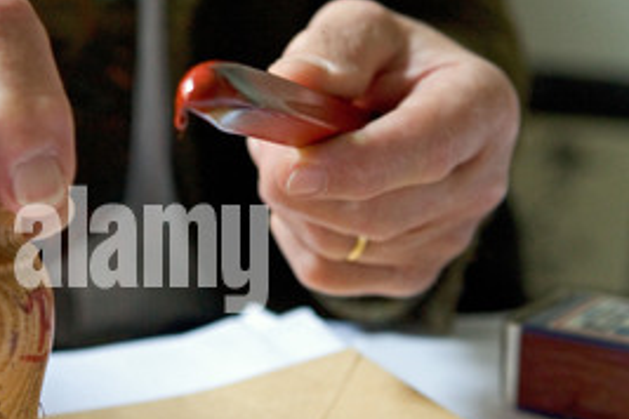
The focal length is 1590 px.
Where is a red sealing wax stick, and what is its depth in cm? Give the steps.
Position in the image: (262, 104)
Endpoints: (180, 90), (363, 123)
Size in the image = √((363 - 180)² + (123 - 90)²) = 186 px
Physical size ≈ 4.5 cm
Distance from the camera = focal length · physical size / size in the image = 1590 · 4.5 / 186 = 38.5 cm
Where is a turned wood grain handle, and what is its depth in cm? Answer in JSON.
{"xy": [1, 368], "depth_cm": 35.6}
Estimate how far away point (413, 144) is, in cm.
42.6
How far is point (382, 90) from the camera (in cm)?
46.9
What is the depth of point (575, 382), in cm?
45.7
